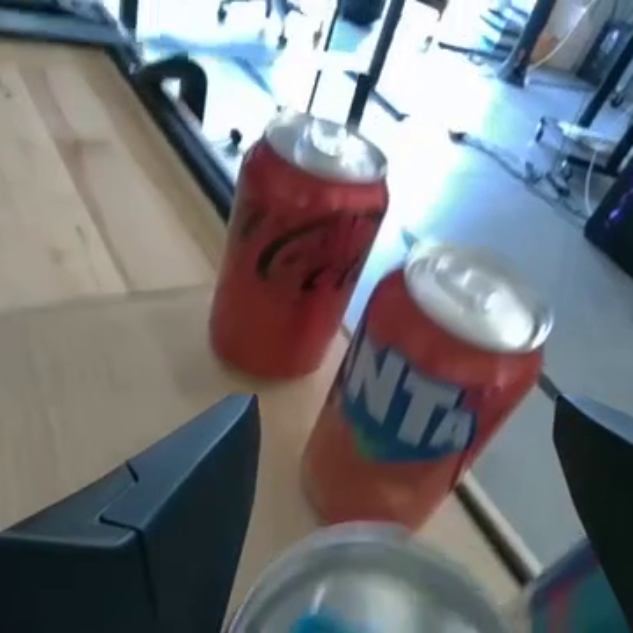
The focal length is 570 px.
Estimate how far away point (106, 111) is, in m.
0.530
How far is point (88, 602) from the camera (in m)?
0.049
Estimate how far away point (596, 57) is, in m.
4.971
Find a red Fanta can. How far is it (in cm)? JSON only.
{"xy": [445, 357], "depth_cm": 17.7}
